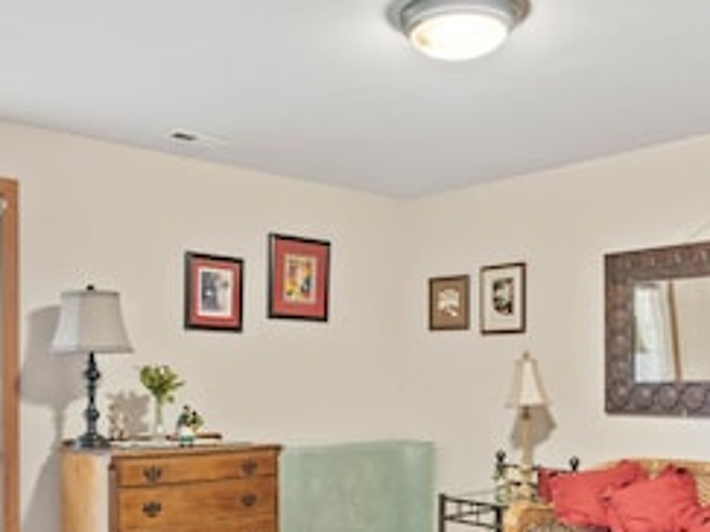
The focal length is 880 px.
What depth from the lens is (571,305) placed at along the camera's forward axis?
15.7ft

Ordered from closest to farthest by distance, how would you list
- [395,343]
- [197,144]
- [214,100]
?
[214,100]
[197,144]
[395,343]

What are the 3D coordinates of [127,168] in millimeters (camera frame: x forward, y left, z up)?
(4488, 1141, 469)

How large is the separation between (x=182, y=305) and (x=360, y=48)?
1969mm

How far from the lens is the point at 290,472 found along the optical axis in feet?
15.4

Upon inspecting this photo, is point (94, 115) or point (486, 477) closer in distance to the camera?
point (94, 115)

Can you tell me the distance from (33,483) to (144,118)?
68.7 inches

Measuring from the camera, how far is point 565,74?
343cm

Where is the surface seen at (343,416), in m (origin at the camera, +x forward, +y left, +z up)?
(5.33, 0.07, -0.94)

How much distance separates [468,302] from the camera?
534 cm

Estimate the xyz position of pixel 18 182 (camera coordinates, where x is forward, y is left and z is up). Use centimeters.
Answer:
(410, 154, 36)

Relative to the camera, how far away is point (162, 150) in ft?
15.0

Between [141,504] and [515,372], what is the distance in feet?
7.11

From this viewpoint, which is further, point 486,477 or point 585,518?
point 486,477

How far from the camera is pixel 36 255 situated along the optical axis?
4114 millimetres

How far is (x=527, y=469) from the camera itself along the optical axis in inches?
180

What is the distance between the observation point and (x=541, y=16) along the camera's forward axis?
2.89 m

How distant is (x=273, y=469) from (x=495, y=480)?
56.8 inches

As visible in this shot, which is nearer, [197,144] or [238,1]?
[238,1]

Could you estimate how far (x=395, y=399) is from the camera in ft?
18.6

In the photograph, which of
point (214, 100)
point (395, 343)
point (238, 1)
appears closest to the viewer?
point (238, 1)

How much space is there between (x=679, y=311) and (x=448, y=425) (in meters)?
1.67

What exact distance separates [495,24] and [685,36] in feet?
2.39
